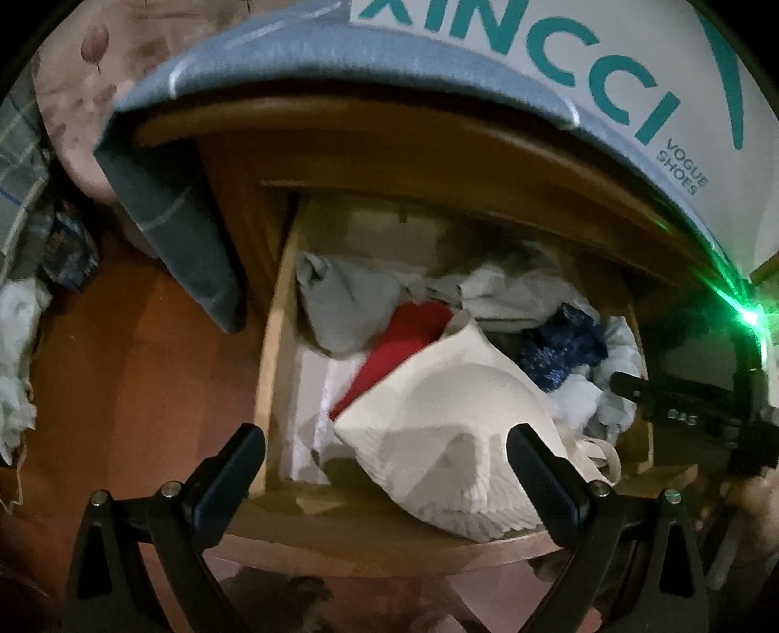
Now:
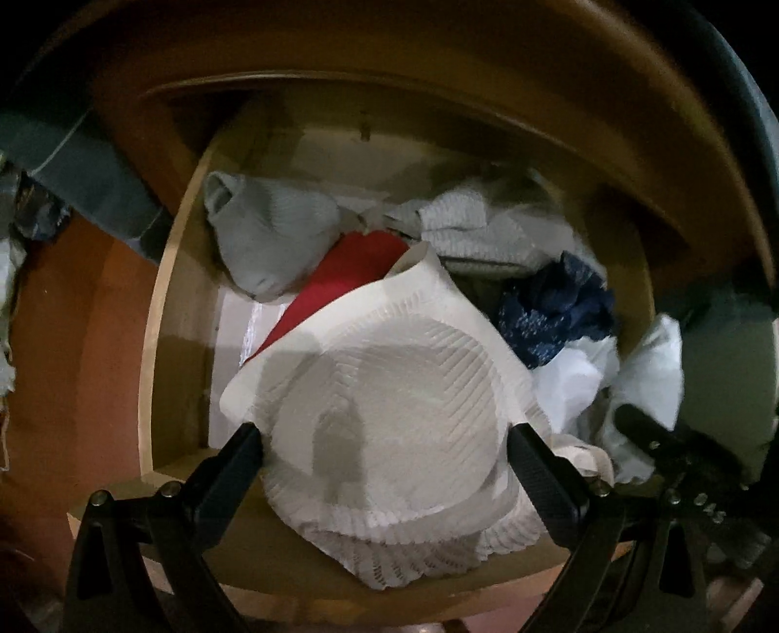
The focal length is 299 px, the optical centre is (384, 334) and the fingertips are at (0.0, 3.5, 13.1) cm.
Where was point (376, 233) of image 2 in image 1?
[427, 304]
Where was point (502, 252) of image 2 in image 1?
[519, 311]
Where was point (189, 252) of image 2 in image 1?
[288, 317]
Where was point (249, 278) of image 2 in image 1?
[333, 340]
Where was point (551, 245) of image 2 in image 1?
[553, 300]
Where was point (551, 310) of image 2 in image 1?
[558, 345]
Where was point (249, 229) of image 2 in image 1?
[337, 302]
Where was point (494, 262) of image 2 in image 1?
[514, 319]
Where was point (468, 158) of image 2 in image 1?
[483, 232]
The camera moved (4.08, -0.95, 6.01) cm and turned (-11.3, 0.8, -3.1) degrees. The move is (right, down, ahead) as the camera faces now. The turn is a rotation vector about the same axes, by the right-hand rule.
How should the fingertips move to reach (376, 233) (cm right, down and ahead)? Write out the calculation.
Match in image 1: (427, 304)
Lens distortion: small
Corrected for the turn = (427, 304) rotated by (11.3, -0.8, 3.1) degrees = (428, 245)
Shift in x = 428 - 376 = 52 px
Pixels from centre = 428 - 384 = 44 px
Depth = (focal length · move right - pixels from centre · move ahead) / shift = (299 · 4.08 - 44 · 6.01) / 52 = (1219.92 - 264.44) / 52 = 955.48 / 52 = 18.4 cm
Right of the camera ≈ -0.6 cm
Down from the camera ≈ -6.5 cm
From the fingertips = (right, down, depth) - fingertips = (-0.6, -6.5, 18.4) - (0.0, 3.5, 13.1) = (-0.6, -10.0, 5.3) cm
Between the fingers? no
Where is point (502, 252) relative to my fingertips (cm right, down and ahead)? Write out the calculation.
Match in image 1: (519, 311)
Lens distortion: too large to triangulate
Depth by eye ≈ 17.5 cm
Right of the camera ≈ 7.5 cm
Down from the camera ≈ -5.2 cm
From the fingertips = (right, down, depth) - fingertips = (7.5, -5.2, 17.5) - (0.0, 3.5, 13.1) = (7.5, -8.7, 4.4) cm
Between the fingers? no
